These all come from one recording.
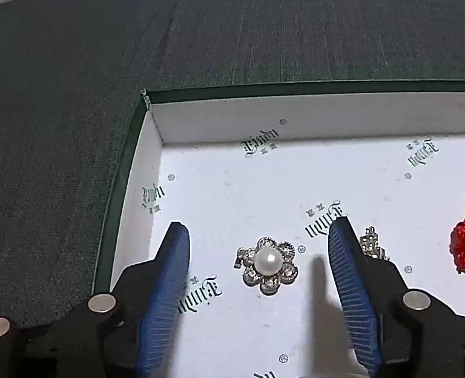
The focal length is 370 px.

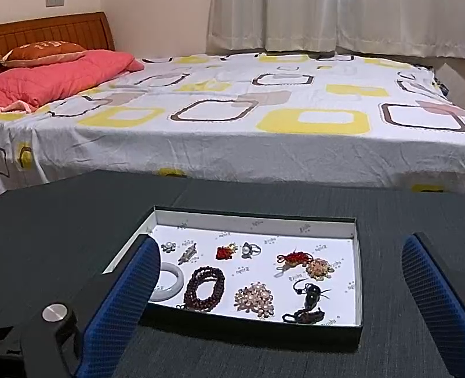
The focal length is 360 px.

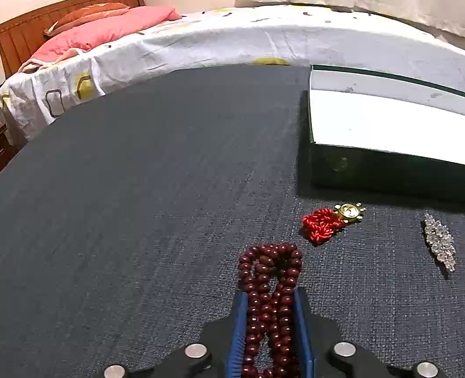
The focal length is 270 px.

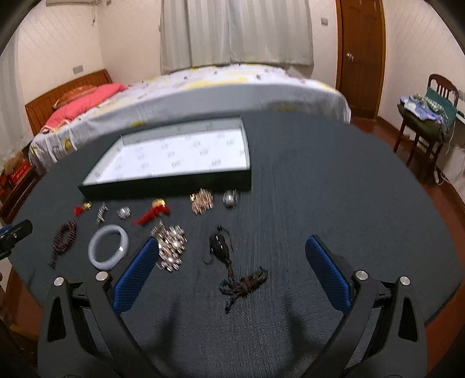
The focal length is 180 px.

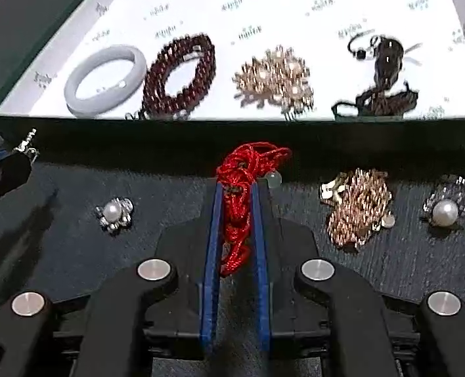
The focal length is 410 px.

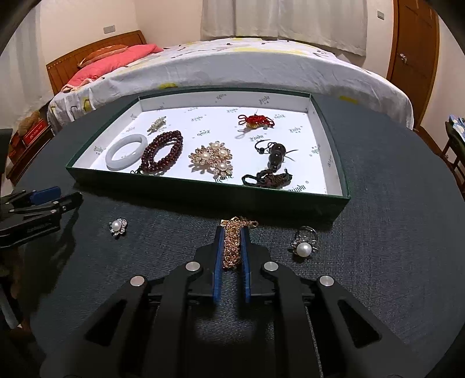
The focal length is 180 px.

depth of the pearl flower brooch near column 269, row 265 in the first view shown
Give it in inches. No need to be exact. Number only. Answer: 6
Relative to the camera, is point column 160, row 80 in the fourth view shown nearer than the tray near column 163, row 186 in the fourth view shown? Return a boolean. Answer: false
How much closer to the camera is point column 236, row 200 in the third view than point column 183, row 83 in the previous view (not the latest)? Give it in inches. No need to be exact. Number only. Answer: 3
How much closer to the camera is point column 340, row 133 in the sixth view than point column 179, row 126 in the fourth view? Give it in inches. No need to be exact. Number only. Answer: 6
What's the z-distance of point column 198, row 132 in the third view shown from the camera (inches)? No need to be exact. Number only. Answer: 11
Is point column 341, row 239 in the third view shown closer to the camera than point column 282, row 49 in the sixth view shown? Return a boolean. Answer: true
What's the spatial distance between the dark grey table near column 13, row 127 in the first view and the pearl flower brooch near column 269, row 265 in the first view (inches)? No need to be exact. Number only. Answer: 7
